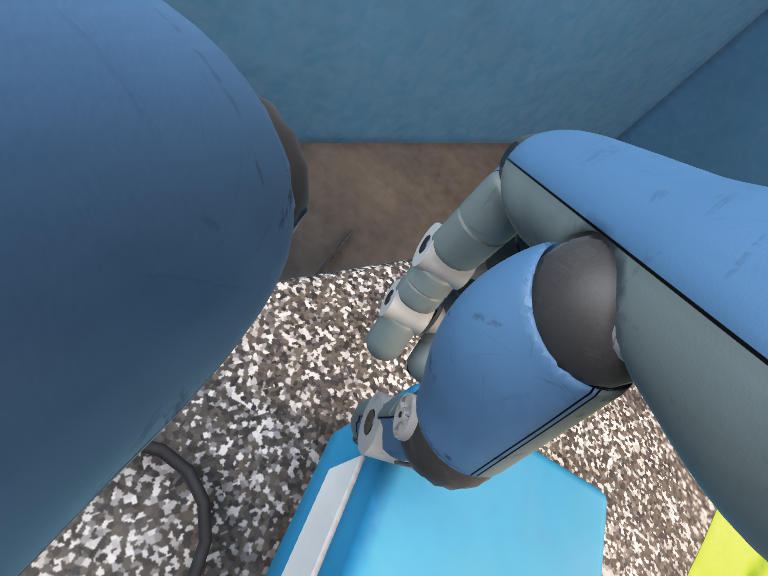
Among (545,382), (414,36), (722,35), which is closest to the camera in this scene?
(545,382)

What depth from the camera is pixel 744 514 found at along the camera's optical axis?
0.251ft

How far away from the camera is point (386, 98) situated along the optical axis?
1579 mm

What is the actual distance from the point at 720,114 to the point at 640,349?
2695mm

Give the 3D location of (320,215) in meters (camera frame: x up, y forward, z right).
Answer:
(0.233, 1.510, -0.204)

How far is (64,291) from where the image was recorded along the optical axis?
2.1cm

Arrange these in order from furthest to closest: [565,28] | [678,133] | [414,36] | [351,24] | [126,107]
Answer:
[678,133]
[565,28]
[414,36]
[351,24]
[126,107]

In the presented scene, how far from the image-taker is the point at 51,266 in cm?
2.0

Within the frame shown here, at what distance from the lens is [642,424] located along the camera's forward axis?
0.573m

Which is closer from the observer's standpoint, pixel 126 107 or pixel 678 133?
pixel 126 107

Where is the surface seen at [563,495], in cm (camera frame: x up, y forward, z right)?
(-12.5, 28.3, 10.8)

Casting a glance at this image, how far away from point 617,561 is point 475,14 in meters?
1.425

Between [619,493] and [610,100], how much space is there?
2147 millimetres

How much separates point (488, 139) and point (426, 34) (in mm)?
771

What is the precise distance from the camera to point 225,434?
367mm

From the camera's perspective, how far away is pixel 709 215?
3.55 inches

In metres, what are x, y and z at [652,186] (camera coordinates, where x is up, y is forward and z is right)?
(0.023, 0.108, 0.062)

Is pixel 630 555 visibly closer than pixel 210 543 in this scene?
No

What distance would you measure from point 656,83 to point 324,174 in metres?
1.695

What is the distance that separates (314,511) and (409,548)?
0.305ft

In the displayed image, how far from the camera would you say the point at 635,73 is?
204.4 cm

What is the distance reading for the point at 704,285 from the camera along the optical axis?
3.21 inches

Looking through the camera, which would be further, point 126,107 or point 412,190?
point 412,190
